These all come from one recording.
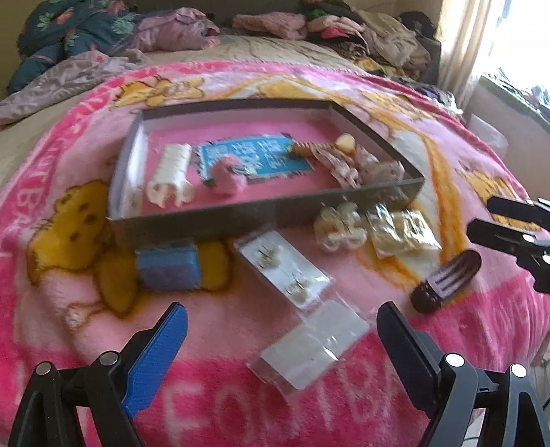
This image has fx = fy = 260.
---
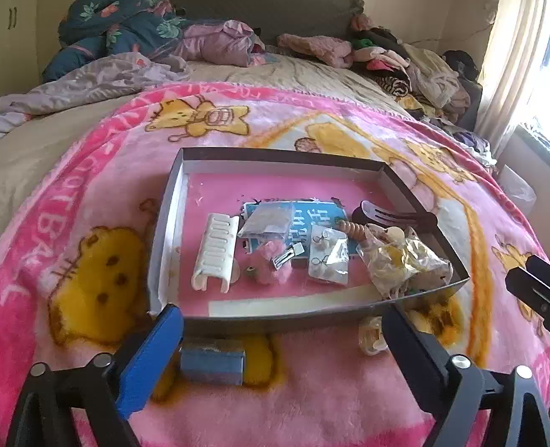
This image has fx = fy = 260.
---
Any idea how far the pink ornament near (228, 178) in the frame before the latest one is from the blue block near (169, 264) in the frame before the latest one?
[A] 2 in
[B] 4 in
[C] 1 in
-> [B] 4 in
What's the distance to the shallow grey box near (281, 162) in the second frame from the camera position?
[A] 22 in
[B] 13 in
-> [B] 13 in
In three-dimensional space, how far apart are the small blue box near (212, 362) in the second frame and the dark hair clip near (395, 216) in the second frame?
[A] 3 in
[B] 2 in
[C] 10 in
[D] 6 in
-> [C] 10 in
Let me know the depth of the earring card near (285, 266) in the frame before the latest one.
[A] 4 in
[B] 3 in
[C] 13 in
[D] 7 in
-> [D] 7 in
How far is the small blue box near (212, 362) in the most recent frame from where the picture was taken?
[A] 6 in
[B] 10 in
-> [A] 6 in
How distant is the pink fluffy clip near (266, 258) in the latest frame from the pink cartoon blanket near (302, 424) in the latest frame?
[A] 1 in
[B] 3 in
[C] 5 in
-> [C] 5 in
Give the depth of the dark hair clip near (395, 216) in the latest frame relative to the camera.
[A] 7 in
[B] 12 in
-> [B] 12 in
